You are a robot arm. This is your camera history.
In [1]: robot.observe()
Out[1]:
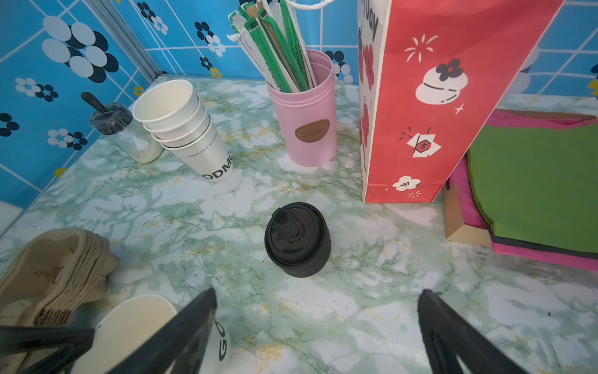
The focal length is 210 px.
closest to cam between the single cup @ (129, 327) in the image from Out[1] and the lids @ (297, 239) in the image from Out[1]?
The single cup, by the look of it.
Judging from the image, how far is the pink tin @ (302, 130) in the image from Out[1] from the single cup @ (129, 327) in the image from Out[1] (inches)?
Estimated: 11.3 in.
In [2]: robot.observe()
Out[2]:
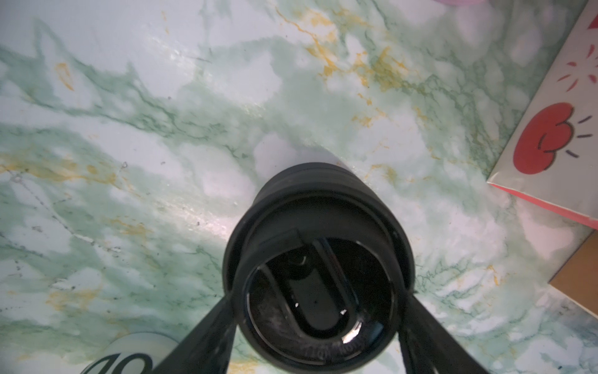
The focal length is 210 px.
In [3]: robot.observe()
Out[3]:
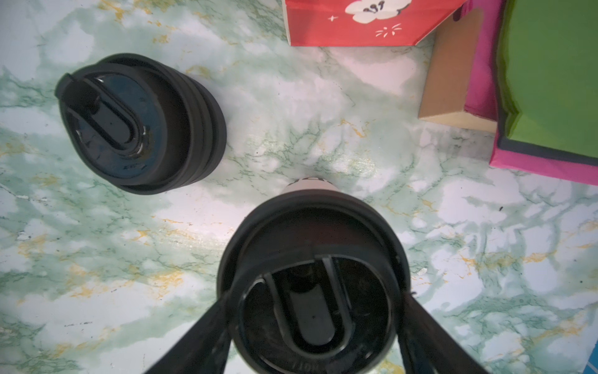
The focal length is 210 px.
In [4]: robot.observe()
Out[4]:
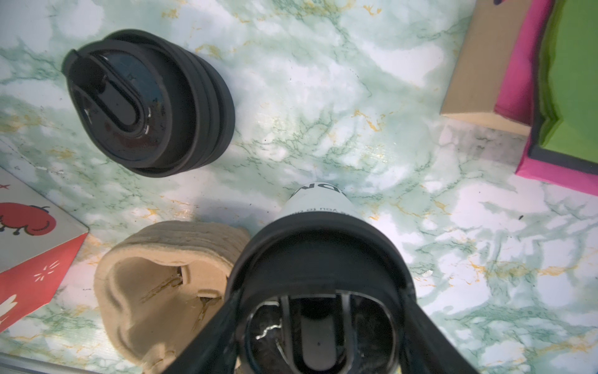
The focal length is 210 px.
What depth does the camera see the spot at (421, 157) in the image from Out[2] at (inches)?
I'd estimate 5.6 in.
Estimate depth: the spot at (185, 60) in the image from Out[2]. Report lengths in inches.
Maybe 4.3 in.
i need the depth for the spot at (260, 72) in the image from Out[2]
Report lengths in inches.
4.5 in from the camera.
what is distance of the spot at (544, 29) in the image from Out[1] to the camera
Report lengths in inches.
Its depth is about 5.6 in.
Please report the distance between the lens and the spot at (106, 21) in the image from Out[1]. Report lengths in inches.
22.8 in from the camera.
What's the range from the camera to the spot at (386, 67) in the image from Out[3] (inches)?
Roughly 7.3 in.
